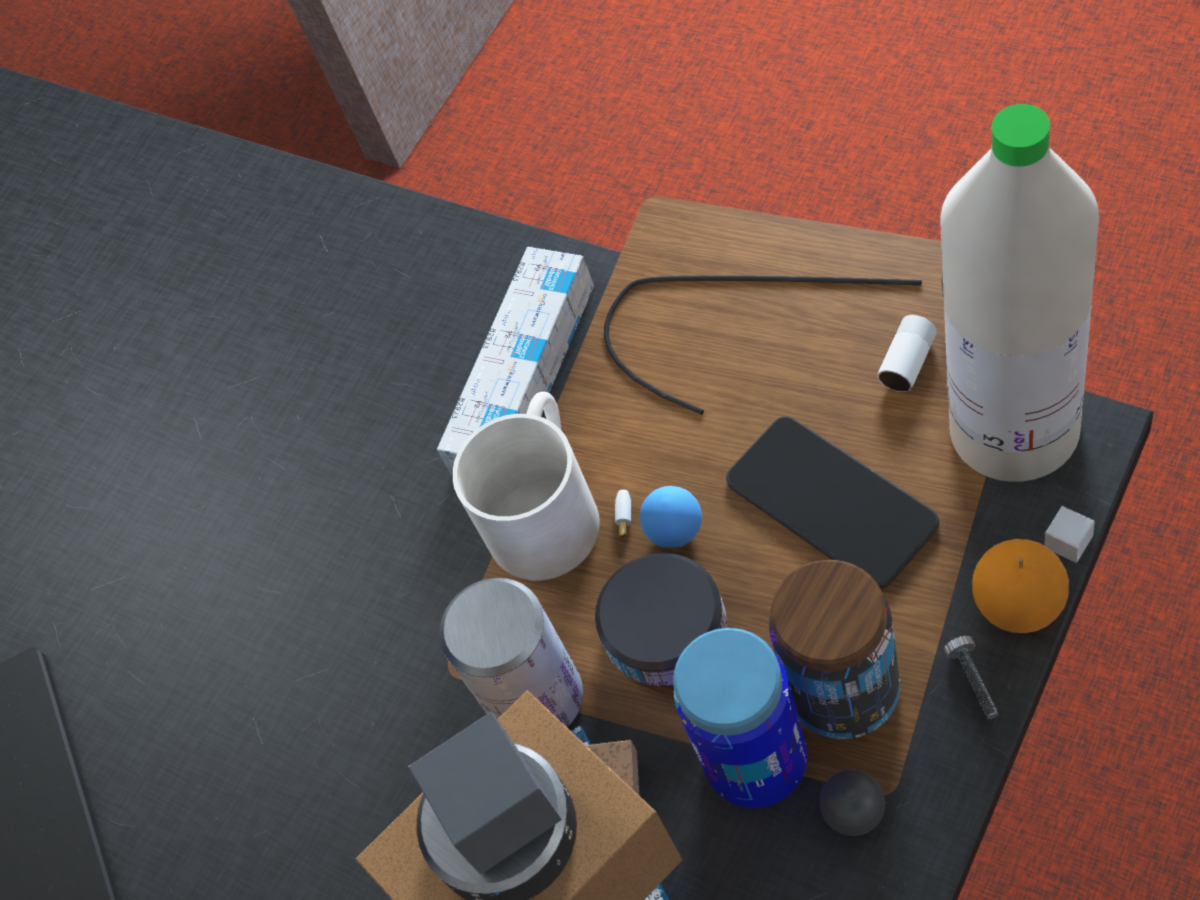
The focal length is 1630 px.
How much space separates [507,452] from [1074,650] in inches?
35.28

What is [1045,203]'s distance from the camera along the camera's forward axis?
88.9 centimetres

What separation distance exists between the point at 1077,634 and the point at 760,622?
821 mm

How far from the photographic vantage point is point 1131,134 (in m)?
2.121

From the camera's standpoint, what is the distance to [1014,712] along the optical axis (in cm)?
102.6

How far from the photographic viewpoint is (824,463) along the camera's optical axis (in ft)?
3.723

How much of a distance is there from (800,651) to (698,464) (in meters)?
0.249

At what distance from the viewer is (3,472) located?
1.292m

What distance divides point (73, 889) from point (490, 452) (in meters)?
0.402

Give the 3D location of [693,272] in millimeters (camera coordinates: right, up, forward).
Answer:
(72, 136, 1252)

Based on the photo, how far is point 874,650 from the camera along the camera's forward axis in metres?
0.949

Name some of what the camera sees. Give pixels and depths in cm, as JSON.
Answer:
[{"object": "can", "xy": [509, 649], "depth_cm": 98.4}, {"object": "phone", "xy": [832, 500], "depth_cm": 111.9}]

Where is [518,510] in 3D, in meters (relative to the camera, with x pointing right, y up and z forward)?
(-0.059, -0.043, 1.171)

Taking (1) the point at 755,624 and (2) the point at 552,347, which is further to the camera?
(2) the point at 552,347

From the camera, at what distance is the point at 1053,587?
1.013 metres

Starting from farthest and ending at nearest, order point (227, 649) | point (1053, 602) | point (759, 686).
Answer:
1. point (227, 649)
2. point (1053, 602)
3. point (759, 686)

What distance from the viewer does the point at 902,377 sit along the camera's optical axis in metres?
1.141

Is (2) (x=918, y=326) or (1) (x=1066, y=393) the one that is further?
(2) (x=918, y=326)
